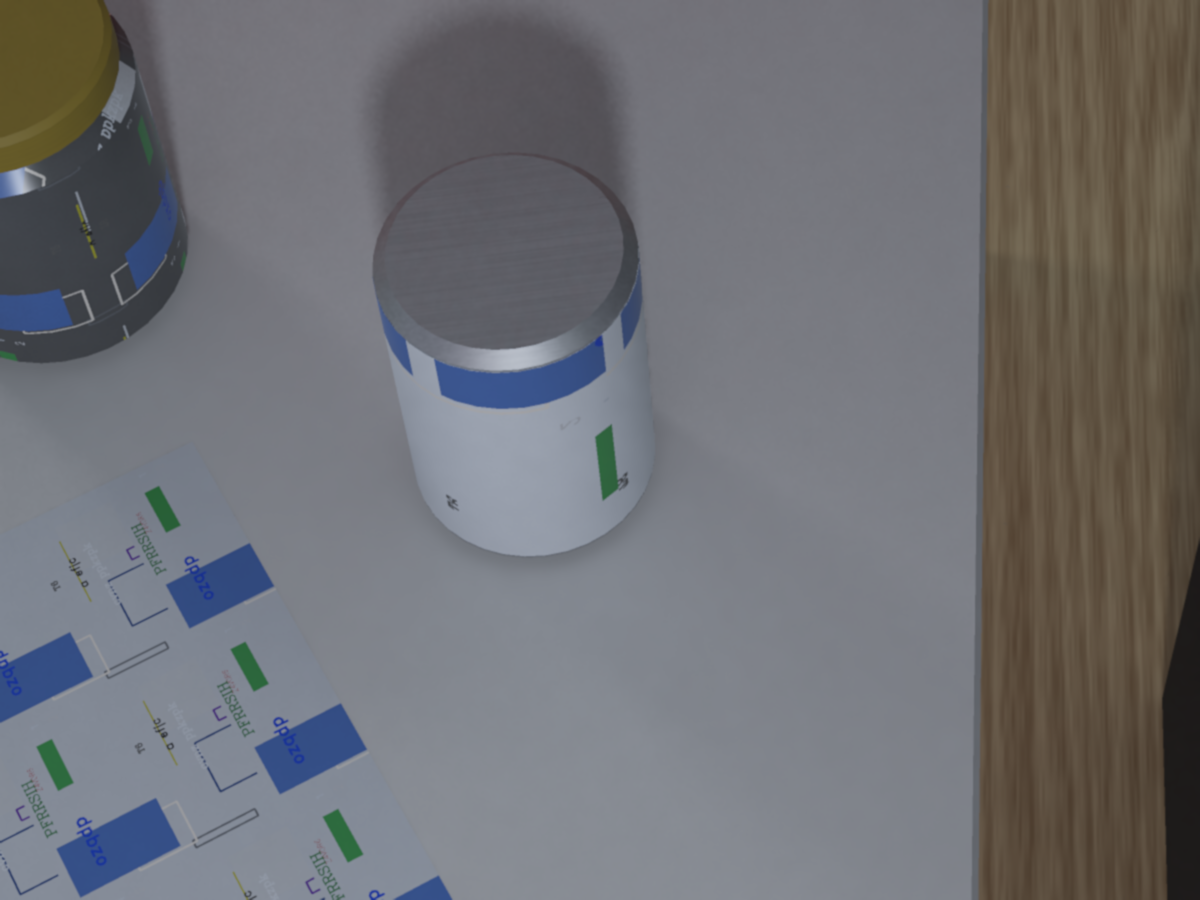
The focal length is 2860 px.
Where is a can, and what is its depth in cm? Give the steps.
Position in the image: (519, 351)
Opposite edges: (395, 379), (645, 329)
Size in the image = √((645 − 395)² + (379 − 329)²) = 255 px
True size ≈ 7.2 cm
Distance = focal length × true size / size in the image = 2860 × 7.2 / 255 = 80.8 cm
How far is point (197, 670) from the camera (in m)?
0.850
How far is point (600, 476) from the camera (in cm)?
83.3
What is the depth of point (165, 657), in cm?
85.3
